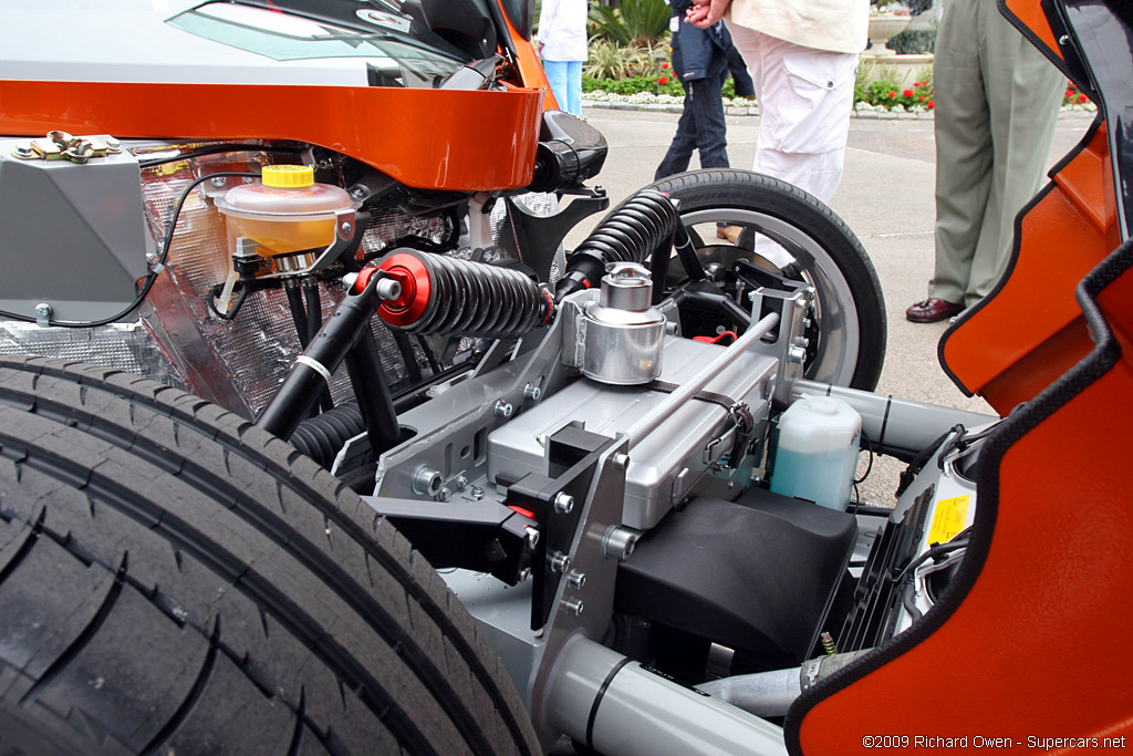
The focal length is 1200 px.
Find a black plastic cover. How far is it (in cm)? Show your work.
Position in the image: (741, 572)
Edges: (619, 581), (845, 566)
Size in pixels = √((845 - 619)² + (581 - 566)²) = 226 px
Actual size ≈ 29.6 cm
Distance = focal length · actual size / size in pixels = 1200 · 29.6 / 226 = 157.2 cm
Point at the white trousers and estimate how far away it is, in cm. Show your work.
Position in the image: (800, 109)
Edges: (777, 39), (824, 202)
Size in pixels = √((824 - 777)² + (202 - 39)²) = 170 px
Actual size ≈ 43.9 cm
Distance = focal length · actual size / size in pixels = 1200 · 43.9 / 170 = 309.9 cm
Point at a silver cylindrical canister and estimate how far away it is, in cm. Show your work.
Position in the image: (623, 329)
Edges: (620, 384), (627, 263)
Size in pixels = √((627 - 620)² + (384 - 263)²) = 121 px
Actual size ≈ 17.5 cm
Distance = focal length · actual size / size in pixels = 1200 · 17.5 / 121 = 173.6 cm
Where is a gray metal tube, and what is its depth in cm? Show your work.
Position in the image: (895, 415)
Edges: (791, 392), (997, 420)
Size in pixels = √((997 - 791)² + (420 - 392)²) = 208 px
Actual size ≈ 37.1 cm
Distance = focal length · actual size / size in pixels = 1200 · 37.1 / 208 = 214.0 cm
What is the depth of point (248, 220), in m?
1.449
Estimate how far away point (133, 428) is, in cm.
114.0
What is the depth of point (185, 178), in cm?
151.7
